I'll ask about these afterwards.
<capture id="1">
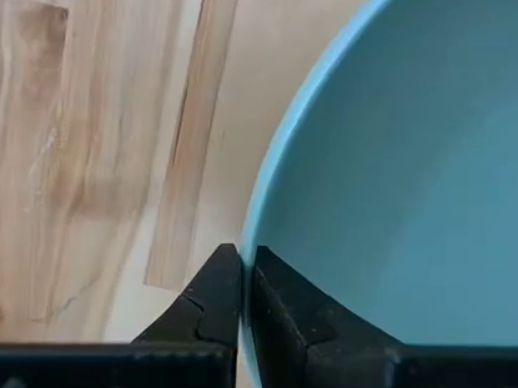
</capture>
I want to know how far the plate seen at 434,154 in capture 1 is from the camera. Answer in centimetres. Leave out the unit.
12.7
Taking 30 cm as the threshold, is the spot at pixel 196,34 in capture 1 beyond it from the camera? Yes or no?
no
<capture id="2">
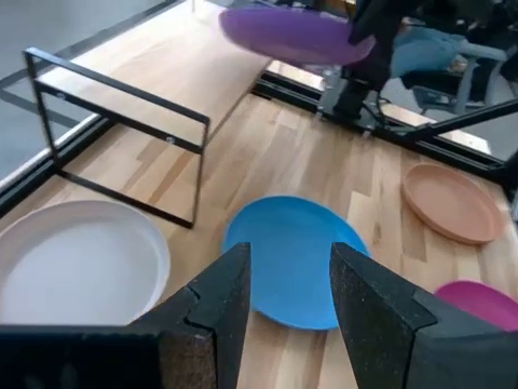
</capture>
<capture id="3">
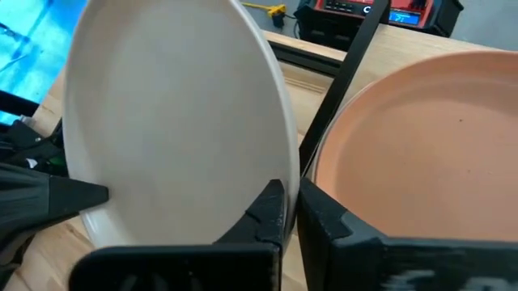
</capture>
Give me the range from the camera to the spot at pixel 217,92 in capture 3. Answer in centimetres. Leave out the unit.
12.7
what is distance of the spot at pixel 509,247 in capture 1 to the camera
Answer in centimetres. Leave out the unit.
14.8
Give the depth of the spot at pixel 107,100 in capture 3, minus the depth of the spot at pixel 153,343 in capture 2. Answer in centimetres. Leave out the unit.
13.7
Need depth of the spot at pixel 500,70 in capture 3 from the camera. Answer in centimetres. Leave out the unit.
16.9
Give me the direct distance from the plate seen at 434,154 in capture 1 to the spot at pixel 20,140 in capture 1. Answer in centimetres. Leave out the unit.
14.1
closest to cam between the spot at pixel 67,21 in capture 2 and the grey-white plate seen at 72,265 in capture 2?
grey-white plate seen at 72,265 in capture 2
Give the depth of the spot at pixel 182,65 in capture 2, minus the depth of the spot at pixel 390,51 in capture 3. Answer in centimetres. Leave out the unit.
24.9
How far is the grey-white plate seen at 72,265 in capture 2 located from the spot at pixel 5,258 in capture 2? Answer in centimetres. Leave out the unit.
6.6
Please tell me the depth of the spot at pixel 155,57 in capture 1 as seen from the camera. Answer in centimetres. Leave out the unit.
13.9
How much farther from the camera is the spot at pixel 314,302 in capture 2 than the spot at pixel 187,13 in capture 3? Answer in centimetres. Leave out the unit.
30.6
